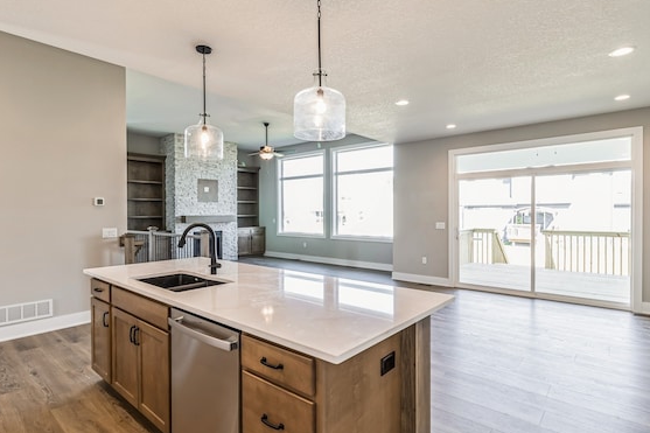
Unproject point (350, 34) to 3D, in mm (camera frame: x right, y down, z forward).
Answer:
(192, -1390, 2723)

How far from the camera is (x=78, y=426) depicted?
2.09 m

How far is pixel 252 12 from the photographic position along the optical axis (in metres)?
2.42

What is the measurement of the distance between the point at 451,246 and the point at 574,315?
2073 millimetres

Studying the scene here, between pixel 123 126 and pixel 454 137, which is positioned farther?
pixel 454 137

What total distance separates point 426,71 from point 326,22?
1308 mm

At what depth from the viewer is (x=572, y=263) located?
18.1 feet

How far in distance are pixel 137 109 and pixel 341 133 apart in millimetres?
5284

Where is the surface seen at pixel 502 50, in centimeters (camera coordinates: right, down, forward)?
(147, -137, 300)

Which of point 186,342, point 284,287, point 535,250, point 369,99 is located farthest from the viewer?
point 535,250

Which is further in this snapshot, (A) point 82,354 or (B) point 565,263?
(B) point 565,263

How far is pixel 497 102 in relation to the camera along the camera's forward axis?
4338mm

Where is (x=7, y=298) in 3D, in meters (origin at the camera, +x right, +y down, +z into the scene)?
(-3.26, 0.84, 3.50)

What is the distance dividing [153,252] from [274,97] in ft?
8.50

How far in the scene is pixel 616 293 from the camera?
5.06 metres

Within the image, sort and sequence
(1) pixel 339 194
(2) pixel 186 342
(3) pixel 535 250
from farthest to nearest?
(1) pixel 339 194, (3) pixel 535 250, (2) pixel 186 342

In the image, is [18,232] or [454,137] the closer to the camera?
[18,232]

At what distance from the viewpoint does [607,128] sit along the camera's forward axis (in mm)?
4884

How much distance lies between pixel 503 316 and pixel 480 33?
3.34 m

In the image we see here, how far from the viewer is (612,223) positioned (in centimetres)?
502

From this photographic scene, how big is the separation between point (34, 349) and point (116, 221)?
5.31ft

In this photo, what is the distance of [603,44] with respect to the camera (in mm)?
2898

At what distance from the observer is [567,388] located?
2.69 m
